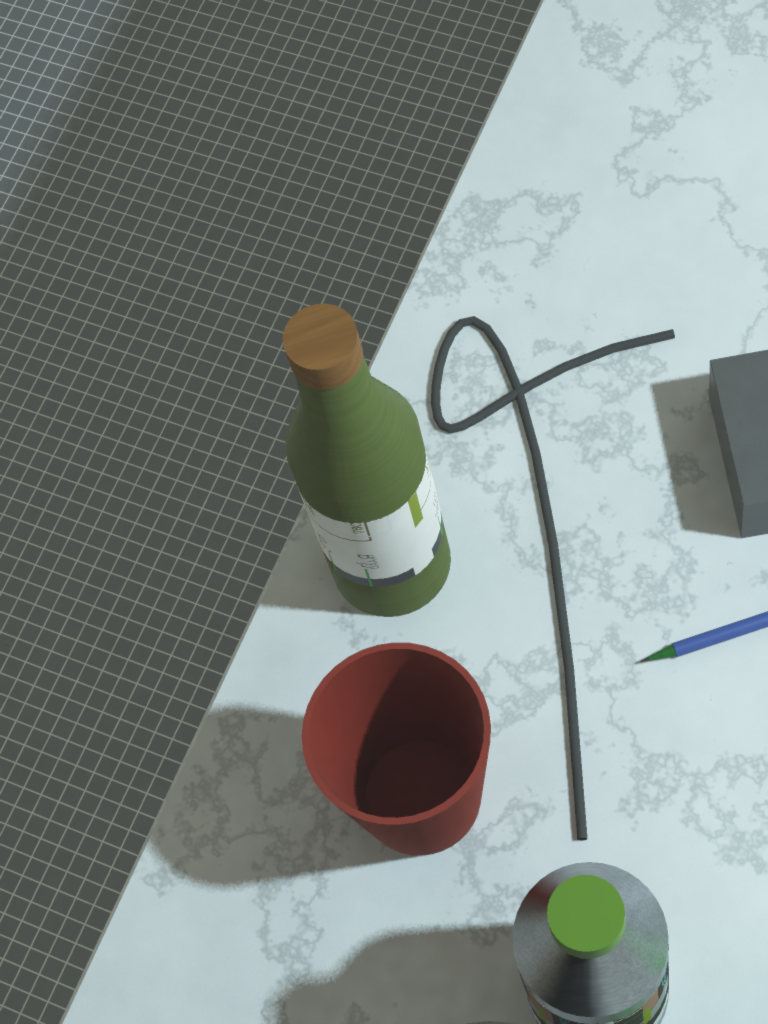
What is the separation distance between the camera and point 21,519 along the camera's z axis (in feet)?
6.179

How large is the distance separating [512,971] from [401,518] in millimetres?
213

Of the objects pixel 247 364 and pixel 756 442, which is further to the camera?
pixel 247 364

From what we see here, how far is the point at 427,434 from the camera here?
105.8 cm

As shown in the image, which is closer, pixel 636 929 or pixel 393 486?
pixel 636 929

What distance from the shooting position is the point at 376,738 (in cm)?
96.9

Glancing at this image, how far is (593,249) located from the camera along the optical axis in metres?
1.090

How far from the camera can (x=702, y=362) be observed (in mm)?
1055

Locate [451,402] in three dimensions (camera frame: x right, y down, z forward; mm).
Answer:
(35, -56, 1063)

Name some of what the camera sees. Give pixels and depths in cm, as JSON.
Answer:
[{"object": "bottle", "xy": [362, 470], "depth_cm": 88.1}]

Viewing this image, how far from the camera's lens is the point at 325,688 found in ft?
2.968

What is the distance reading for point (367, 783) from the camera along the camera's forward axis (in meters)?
0.981

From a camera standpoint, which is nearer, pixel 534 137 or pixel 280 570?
pixel 280 570

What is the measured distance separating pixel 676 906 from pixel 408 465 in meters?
0.240

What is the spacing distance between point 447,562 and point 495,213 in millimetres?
208

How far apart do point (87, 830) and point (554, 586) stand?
2.782 feet

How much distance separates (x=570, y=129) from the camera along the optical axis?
112.2 cm

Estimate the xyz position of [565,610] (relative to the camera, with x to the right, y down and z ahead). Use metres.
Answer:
(0.088, 0.048, 1.005)
